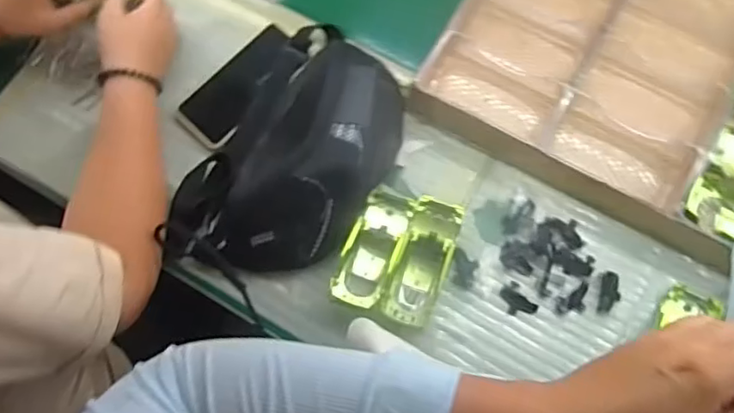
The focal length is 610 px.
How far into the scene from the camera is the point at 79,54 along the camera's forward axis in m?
0.748

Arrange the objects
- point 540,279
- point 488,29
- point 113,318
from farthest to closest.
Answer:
point 488,29 > point 540,279 > point 113,318

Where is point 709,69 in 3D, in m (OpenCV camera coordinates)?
(0.386, -0.155, 0.693)

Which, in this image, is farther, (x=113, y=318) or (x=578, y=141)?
(x=578, y=141)

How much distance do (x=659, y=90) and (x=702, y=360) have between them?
0.490 metres

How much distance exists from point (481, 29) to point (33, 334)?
0.564m

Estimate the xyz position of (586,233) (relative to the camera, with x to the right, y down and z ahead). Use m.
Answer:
(0.237, 0.029, 0.664)

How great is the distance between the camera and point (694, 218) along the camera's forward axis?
635 millimetres

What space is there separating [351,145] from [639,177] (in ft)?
1.023

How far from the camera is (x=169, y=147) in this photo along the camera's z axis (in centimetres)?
69.5

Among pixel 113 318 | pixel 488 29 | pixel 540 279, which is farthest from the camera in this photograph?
pixel 488 29

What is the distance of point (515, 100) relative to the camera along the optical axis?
717 millimetres

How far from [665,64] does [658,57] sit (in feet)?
0.037

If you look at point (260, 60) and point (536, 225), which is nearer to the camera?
point (536, 225)

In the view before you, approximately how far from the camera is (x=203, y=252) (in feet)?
2.128

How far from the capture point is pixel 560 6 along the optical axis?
2.381 feet

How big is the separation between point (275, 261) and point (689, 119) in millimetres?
481

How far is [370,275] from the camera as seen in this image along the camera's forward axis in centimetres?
65.8

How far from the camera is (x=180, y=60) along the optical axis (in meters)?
0.737

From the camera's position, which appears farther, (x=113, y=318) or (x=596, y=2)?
(x=596, y=2)

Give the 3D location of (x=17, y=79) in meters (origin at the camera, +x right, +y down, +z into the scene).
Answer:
(-0.420, -0.152, 0.738)

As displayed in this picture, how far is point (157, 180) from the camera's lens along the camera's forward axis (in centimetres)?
66.4

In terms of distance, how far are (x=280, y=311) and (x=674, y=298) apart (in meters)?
0.409
